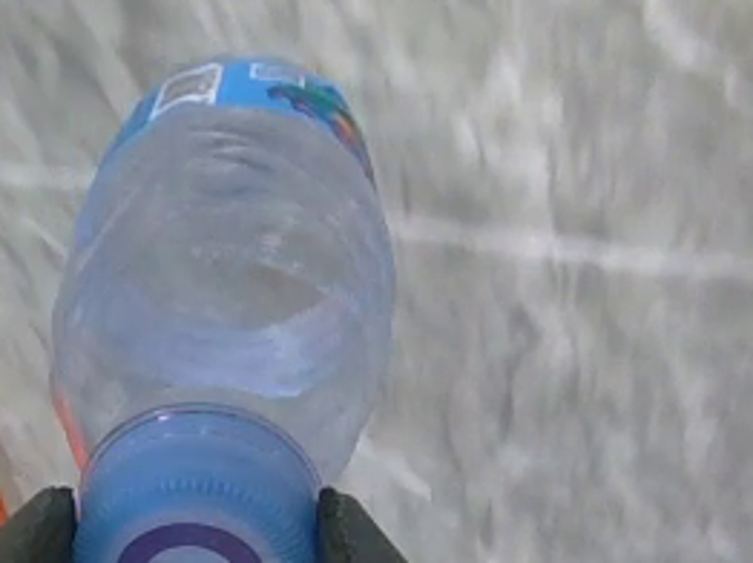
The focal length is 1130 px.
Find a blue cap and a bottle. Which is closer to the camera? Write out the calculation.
Blue cap: pixel (196, 498), depth ≈ 13.4 cm
Bottle: pixel (222, 314), depth ≈ 18.2 cm
Depths: 13.4 < 18.2
Closer to the camera: blue cap
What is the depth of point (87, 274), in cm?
19.3
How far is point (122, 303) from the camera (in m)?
0.186
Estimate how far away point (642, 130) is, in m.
0.312
